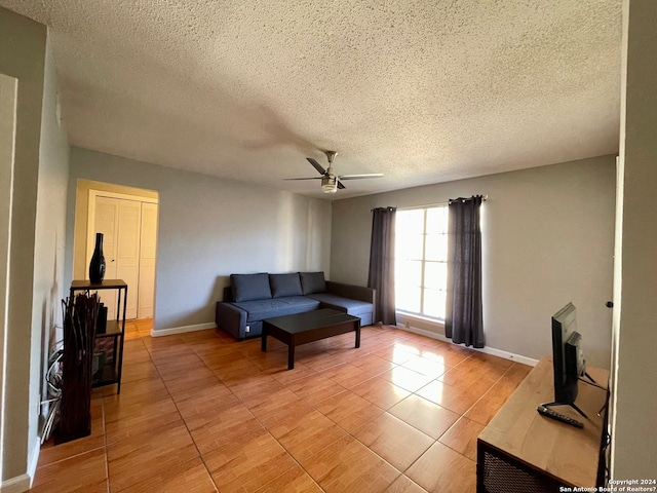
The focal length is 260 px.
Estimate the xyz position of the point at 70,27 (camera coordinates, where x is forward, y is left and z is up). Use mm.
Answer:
(1344, 1343, 1140)

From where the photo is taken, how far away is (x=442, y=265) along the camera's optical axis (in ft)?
13.3

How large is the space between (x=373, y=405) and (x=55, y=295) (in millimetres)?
2935

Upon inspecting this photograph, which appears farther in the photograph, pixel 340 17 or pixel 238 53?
pixel 238 53

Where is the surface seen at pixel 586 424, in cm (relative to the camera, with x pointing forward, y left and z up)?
(126, -126, -87)

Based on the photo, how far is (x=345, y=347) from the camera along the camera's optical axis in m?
3.46

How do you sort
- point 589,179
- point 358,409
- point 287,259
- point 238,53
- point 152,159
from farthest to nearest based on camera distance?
1. point 287,259
2. point 152,159
3. point 589,179
4. point 358,409
5. point 238,53

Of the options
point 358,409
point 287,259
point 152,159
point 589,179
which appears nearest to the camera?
point 358,409

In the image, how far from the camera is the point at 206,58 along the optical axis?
4.94ft

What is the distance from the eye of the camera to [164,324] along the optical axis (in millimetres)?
3699

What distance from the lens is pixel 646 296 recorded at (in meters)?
0.65

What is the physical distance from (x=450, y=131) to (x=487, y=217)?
5.63ft

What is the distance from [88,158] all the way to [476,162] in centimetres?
467

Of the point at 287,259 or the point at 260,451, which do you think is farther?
the point at 287,259

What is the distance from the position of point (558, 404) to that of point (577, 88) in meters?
1.90

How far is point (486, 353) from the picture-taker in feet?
11.2

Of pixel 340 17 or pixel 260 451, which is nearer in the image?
pixel 340 17

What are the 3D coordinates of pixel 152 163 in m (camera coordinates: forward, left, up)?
(3.59, 2.45, 1.15)

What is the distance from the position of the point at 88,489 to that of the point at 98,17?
242 centimetres

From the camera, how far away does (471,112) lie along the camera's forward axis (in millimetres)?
1966

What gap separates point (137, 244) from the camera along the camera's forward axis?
443 cm

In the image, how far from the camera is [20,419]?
131cm

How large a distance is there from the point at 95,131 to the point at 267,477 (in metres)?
3.39
